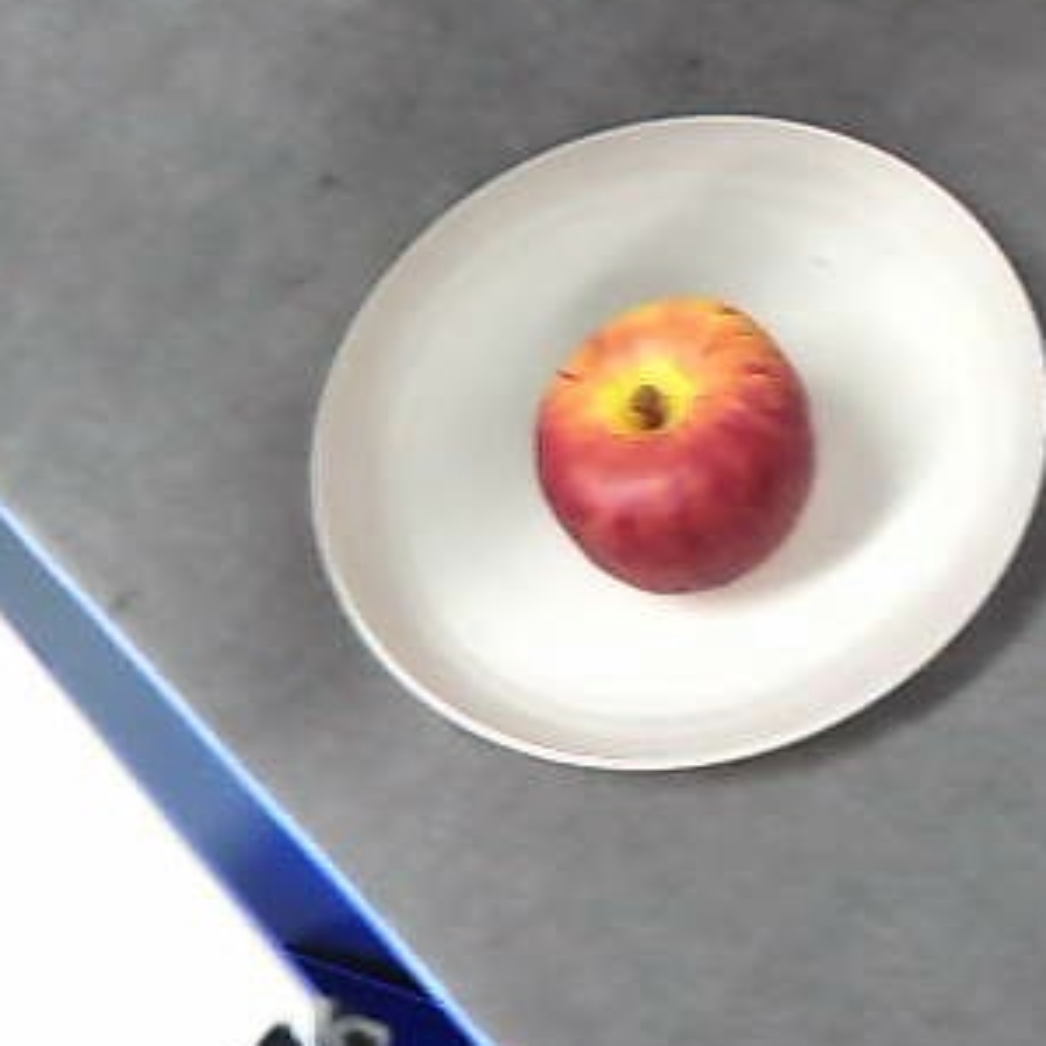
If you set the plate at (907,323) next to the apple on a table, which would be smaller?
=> The apple
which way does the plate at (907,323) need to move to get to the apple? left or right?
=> Left
